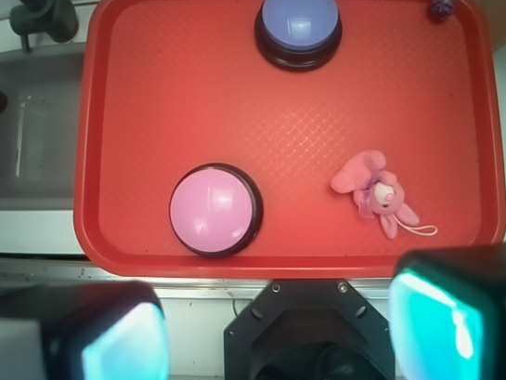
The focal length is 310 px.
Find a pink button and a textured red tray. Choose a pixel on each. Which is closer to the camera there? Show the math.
Pink button: at (215, 209), depth ≈ 25.8 cm
Textured red tray: at (140, 83), depth ≈ 30.3 cm
Depths: 25.8 < 30.3
Closer to the camera: pink button
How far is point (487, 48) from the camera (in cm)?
30.0
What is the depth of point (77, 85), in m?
0.304
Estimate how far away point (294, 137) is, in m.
0.299
